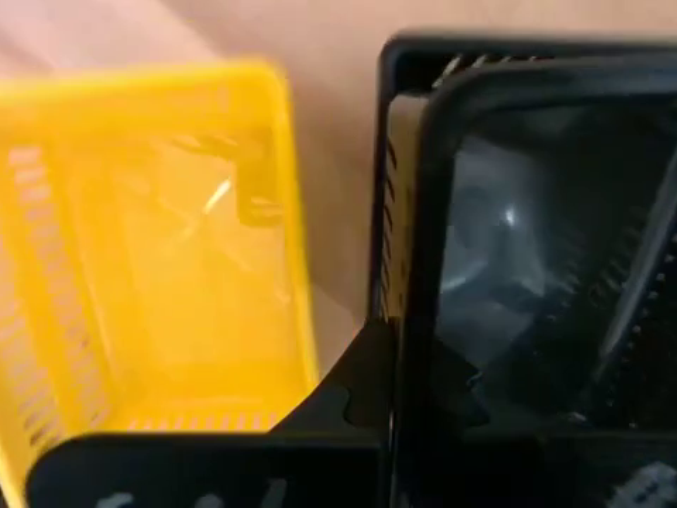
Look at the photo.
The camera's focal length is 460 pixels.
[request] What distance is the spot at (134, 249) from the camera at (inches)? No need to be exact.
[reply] 7 inches from the camera.
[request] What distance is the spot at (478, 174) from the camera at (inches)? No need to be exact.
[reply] 7 inches from the camera.
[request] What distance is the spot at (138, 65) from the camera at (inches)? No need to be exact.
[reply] 7 inches from the camera.
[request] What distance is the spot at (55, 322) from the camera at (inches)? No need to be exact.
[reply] 7 inches from the camera.
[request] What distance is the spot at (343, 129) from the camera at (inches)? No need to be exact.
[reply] 7 inches from the camera.
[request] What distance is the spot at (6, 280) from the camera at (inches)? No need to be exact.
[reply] 7 inches from the camera.
